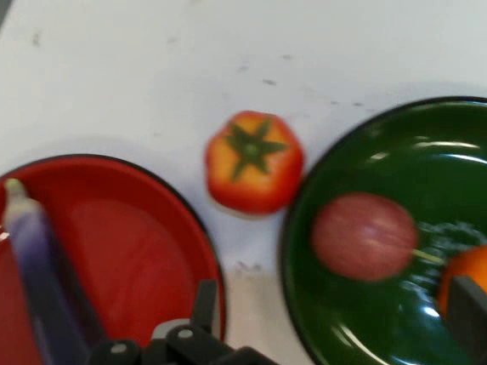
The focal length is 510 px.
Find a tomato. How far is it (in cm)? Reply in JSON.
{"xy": [254, 162], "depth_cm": 34.5}
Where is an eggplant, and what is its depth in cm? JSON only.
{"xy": [39, 281], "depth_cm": 37.7}
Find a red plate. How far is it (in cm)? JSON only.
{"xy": [133, 248], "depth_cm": 40.6}
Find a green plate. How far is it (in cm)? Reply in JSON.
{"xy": [363, 340], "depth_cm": 36.4}
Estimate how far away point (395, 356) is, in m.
0.359
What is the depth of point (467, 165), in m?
0.376
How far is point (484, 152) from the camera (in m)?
0.374
